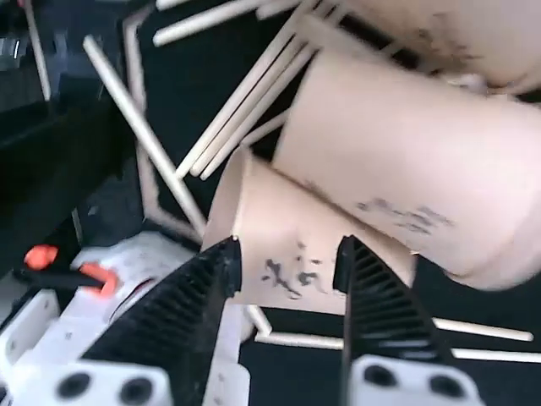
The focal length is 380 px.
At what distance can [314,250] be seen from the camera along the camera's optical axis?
15.8cm

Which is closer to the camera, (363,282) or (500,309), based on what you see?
(363,282)

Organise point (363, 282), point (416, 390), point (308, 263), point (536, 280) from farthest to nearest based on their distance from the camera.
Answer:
1. point (536, 280)
2. point (308, 263)
3. point (363, 282)
4. point (416, 390)

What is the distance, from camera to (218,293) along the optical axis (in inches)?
4.46

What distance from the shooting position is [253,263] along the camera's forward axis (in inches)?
5.95

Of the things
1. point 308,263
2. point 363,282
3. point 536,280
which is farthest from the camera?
point 536,280

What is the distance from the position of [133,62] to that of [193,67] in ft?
0.093

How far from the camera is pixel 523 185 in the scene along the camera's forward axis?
4.70 inches

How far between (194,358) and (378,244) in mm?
104

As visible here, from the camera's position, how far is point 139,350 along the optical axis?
0.086m

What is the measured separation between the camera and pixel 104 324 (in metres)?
0.206

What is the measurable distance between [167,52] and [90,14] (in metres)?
0.036

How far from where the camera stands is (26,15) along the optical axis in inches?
6.77

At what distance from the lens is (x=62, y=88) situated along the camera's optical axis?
0.185 metres

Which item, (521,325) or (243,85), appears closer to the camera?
(243,85)

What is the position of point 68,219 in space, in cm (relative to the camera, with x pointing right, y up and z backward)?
(-10.7, -1.2, -21.0)

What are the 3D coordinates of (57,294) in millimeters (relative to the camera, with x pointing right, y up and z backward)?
(-115, -53, -212)

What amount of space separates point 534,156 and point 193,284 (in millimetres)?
110

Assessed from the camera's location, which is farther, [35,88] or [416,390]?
[35,88]

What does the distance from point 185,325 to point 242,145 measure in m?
0.099

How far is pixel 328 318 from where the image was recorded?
0.249m

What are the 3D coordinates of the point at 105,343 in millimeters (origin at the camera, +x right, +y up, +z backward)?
(-36, -33, -87)
